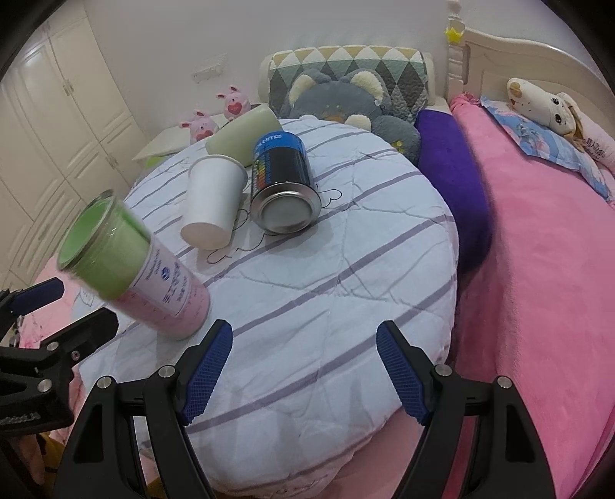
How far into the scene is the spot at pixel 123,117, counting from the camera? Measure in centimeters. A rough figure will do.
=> 124 centimeters, roughly.
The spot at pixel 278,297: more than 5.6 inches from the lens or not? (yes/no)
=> Yes.
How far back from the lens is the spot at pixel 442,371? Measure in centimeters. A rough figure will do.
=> About 7 centimeters from the camera.
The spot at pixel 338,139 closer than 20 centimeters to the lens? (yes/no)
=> No.
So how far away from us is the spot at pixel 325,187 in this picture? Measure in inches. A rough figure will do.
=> Approximately 10 inches.
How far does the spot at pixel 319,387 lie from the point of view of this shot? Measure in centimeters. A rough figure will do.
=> The depth is 15 centimeters.
